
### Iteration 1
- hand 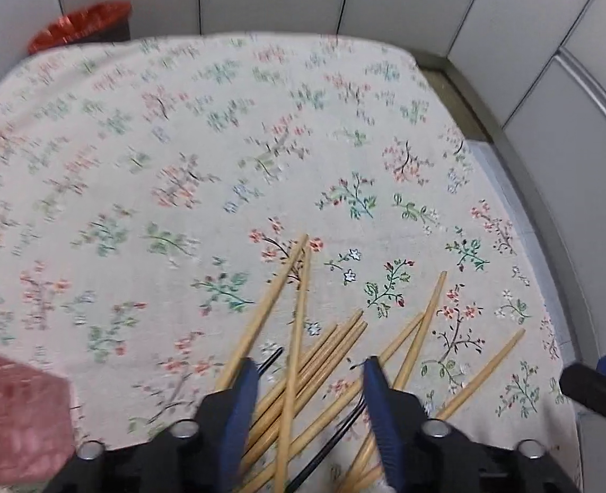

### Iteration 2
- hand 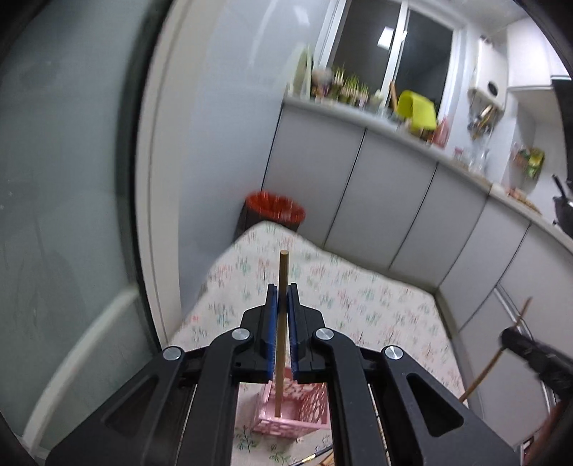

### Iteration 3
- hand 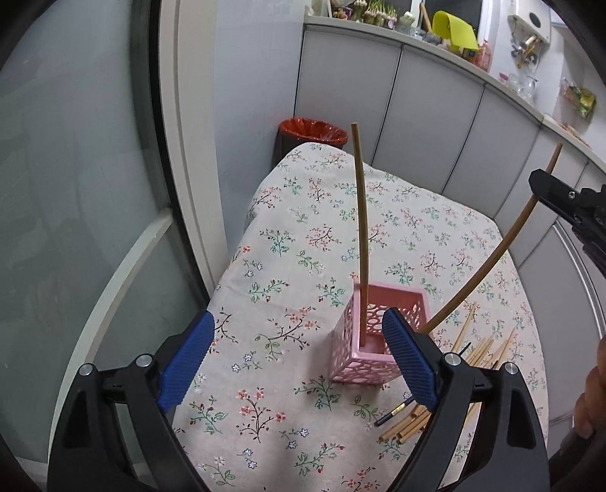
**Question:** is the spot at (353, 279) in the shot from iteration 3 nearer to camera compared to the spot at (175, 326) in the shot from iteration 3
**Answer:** No

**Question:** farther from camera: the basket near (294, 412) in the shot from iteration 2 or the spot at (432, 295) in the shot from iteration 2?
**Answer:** The spot at (432, 295) in the shot from iteration 2 is more distant.

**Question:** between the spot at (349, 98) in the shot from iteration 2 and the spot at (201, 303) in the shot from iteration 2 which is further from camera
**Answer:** The spot at (349, 98) in the shot from iteration 2, by depth.

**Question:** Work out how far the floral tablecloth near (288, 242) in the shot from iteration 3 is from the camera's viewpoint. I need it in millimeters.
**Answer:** Somewhere near 347 mm.

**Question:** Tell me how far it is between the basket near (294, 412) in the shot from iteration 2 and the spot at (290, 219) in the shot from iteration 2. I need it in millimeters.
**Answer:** approx 674 mm

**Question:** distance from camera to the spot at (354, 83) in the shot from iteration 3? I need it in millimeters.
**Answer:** It's about 755 mm away.

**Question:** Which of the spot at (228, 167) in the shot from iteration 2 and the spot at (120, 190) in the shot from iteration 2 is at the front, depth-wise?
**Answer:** It's the spot at (120, 190) in the shot from iteration 2.

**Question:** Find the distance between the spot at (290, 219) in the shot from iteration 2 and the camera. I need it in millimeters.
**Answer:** I'd estimate 839 mm.

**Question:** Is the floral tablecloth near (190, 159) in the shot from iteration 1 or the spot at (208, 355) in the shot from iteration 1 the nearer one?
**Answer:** The spot at (208, 355) in the shot from iteration 1 is closer to the camera.

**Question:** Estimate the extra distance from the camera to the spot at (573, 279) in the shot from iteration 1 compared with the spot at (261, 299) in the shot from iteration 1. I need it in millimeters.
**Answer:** It's 343 mm farther away.

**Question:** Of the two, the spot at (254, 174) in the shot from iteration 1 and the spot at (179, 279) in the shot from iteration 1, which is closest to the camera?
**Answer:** It's the spot at (179, 279) in the shot from iteration 1.

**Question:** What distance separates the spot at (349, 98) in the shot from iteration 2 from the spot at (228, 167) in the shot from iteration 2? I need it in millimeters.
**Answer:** roughly 1153 mm

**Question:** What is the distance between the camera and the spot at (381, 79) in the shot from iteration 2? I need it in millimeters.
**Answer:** 1240 mm, roughly.

